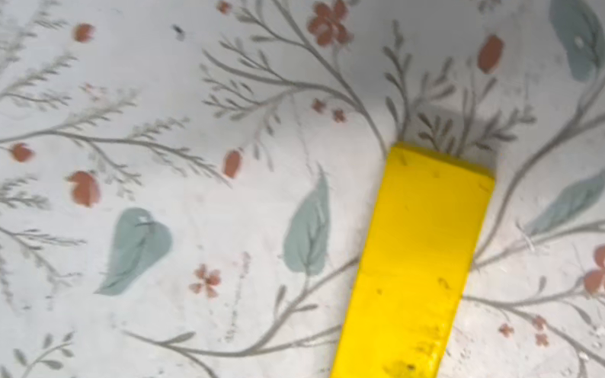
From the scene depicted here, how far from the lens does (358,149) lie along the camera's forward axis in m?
0.153

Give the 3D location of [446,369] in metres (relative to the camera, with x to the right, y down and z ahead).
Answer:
(0.046, 0.052, 0.157)

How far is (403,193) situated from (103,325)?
114 mm

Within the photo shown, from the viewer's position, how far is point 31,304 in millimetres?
200

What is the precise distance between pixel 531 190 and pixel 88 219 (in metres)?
0.141

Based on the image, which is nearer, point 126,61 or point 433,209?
point 433,209

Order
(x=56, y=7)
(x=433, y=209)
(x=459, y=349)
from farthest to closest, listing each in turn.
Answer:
1. (x=56, y=7)
2. (x=459, y=349)
3. (x=433, y=209)

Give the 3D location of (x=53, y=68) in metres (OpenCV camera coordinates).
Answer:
(-0.076, -0.037, 0.180)

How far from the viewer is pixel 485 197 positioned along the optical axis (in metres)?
0.129

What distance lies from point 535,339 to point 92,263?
14.4cm

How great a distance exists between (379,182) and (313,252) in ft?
0.097

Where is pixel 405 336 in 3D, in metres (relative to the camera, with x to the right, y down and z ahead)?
(0.030, 0.038, 0.144)

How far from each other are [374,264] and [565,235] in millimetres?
56

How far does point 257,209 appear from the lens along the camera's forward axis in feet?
0.548

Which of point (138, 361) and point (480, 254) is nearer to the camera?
point (480, 254)

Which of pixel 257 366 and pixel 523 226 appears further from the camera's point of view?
pixel 257 366

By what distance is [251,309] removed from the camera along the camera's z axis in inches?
6.86

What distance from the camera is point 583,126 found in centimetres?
12.9

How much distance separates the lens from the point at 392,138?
0.487 feet

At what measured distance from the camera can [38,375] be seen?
20.5 cm

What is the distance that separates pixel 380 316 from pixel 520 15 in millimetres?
88

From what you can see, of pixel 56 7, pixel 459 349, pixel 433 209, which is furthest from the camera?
pixel 56 7

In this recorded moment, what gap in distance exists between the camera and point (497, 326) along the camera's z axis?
14.9 centimetres
